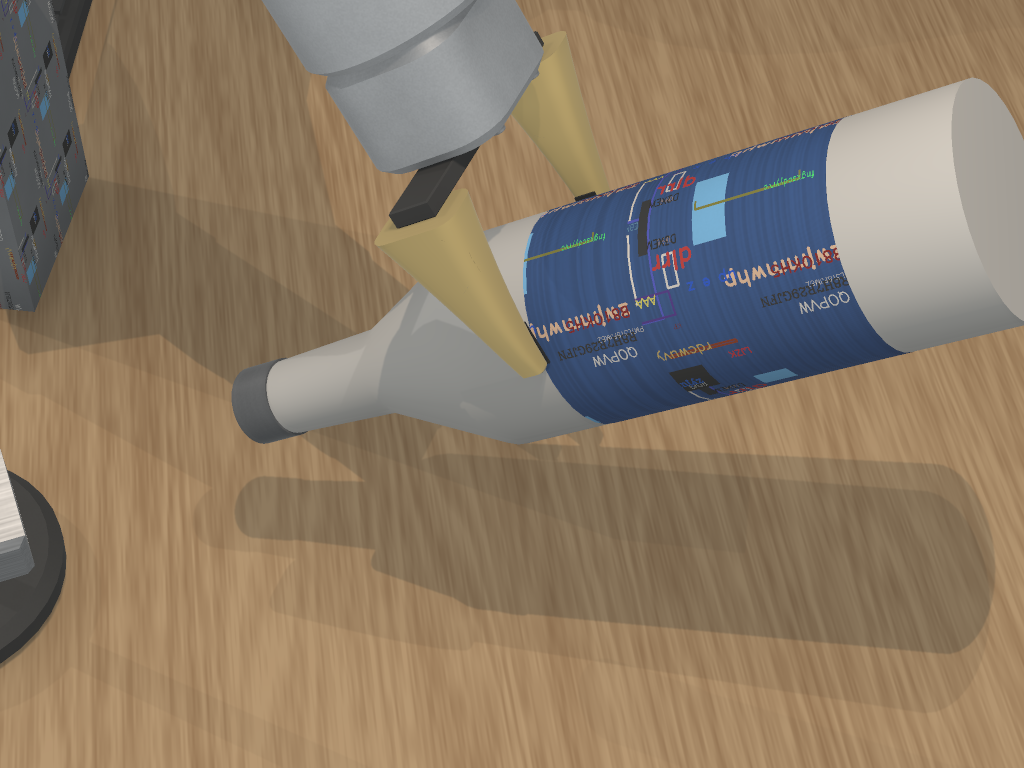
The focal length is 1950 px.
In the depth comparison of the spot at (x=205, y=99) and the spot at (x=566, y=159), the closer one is the spot at (x=566, y=159).
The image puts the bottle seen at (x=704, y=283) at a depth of 24 inches.
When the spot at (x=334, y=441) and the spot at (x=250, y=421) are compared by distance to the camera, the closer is the spot at (x=250, y=421).
